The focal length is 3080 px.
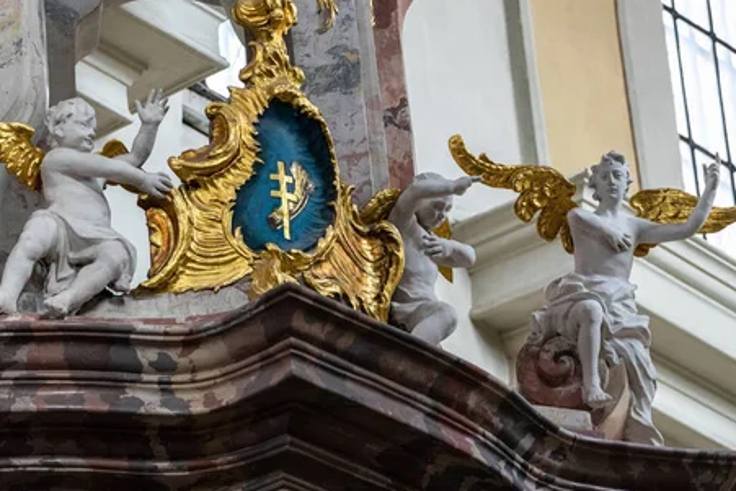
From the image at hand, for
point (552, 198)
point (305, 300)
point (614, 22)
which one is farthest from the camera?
point (614, 22)

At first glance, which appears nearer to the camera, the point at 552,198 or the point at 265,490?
the point at 265,490

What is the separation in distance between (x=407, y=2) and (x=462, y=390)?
2909mm

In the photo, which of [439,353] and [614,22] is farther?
[614,22]

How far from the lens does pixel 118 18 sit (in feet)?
46.7

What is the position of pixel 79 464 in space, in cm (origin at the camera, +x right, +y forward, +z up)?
(-88, 938, -66)

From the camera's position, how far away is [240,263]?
33.6 feet

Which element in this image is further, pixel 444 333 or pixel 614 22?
pixel 614 22

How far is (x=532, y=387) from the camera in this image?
430 inches

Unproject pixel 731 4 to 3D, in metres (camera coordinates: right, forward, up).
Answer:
(2.26, 19.09, 1.50)

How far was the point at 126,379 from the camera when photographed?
30.8 feet

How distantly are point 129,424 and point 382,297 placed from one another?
147cm

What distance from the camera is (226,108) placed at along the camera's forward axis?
1058cm

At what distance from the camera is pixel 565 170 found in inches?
655

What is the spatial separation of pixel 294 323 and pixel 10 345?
0.86 metres

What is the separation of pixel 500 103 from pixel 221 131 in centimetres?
606

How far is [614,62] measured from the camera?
57.5ft

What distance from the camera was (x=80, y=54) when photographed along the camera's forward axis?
12.1m

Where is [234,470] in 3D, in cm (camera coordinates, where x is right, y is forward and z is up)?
(-41, 949, -69)

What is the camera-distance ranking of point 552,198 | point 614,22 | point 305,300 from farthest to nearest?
point 614,22 > point 552,198 > point 305,300

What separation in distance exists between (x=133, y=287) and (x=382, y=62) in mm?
1847

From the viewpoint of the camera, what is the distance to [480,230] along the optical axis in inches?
607

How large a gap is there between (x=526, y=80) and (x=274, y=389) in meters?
7.53
